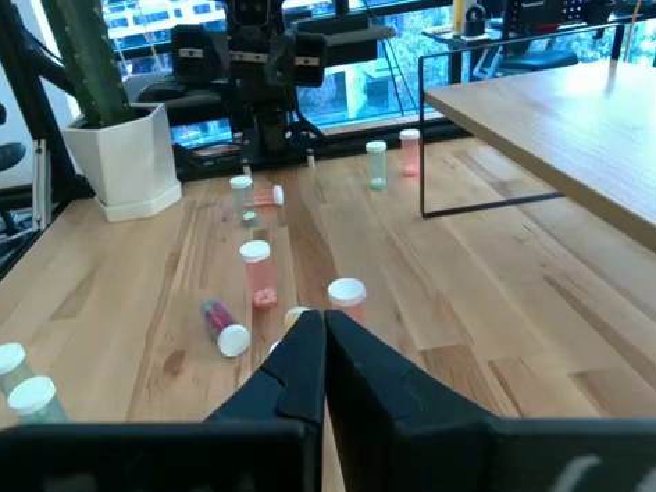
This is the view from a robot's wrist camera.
Operator: Where does the white cap at pixel (346, 289) sit laterally compared with the fingertips?
Robot: Right by 3.3 cm
